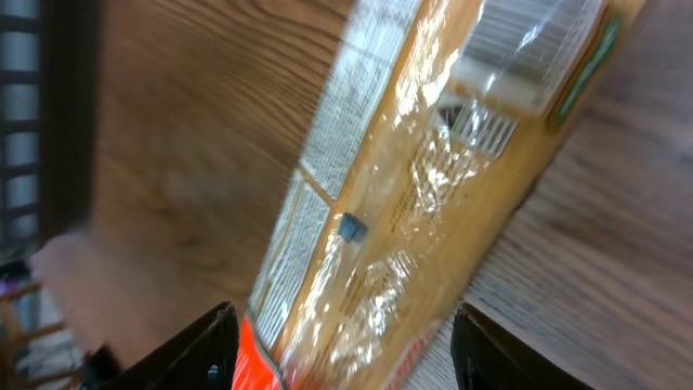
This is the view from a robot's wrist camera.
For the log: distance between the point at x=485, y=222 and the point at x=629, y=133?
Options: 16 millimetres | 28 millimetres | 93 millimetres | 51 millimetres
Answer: 51 millimetres
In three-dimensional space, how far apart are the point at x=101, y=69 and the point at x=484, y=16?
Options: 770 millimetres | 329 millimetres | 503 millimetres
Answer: 329 millimetres
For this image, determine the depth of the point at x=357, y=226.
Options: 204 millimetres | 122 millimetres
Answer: 122 millimetres
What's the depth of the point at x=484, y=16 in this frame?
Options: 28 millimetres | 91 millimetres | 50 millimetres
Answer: 91 millimetres
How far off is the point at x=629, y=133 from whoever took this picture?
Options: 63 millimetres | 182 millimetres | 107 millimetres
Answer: 107 millimetres
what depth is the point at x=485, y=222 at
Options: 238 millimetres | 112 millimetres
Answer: 112 millimetres
